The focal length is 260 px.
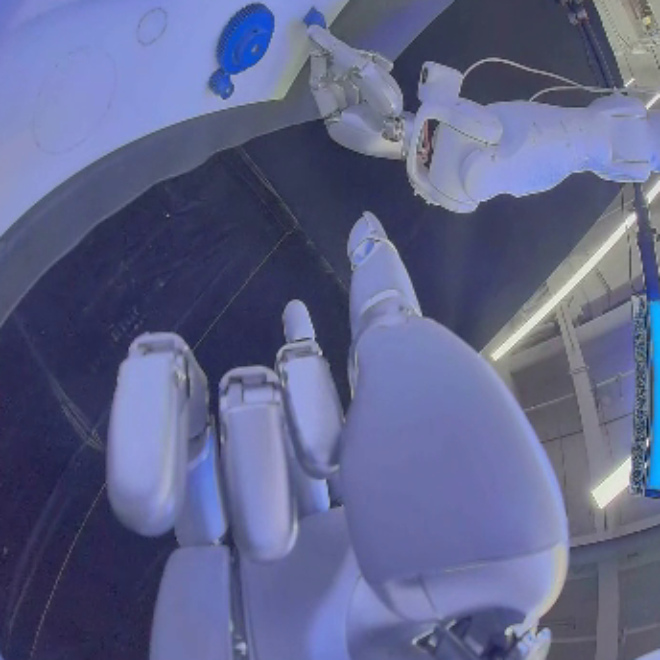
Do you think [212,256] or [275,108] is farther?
[212,256]

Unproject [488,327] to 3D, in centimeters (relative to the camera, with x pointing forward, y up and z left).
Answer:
(124.4, 2.2, -86.2)

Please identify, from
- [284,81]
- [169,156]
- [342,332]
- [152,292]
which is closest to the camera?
[169,156]

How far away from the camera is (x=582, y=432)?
65.18 inches

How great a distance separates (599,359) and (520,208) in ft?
7.15

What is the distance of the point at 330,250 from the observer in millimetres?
996

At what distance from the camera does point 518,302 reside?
1.13 m

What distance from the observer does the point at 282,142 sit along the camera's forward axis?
856mm

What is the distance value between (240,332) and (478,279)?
1.08 metres

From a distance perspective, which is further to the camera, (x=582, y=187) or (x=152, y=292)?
(x=582, y=187)

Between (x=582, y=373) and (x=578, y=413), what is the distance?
14.96 inches

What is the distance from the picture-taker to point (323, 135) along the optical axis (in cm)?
86.7

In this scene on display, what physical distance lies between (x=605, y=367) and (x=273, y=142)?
3183mm

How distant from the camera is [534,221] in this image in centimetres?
94.7

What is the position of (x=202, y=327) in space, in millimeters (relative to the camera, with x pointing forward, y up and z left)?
(709, 10, 369)

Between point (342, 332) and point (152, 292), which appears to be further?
point (342, 332)

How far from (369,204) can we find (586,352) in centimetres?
278.1

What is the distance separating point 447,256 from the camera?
109.4cm

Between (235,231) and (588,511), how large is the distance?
9.369 feet

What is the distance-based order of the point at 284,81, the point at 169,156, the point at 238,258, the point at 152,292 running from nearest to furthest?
1. the point at 169,156
2. the point at 284,81
3. the point at 152,292
4. the point at 238,258

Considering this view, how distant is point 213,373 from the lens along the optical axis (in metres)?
0.71

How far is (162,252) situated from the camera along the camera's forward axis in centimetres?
64.9

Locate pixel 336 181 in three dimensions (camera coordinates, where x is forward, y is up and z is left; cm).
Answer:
(94.4, 45.8, -1.5)
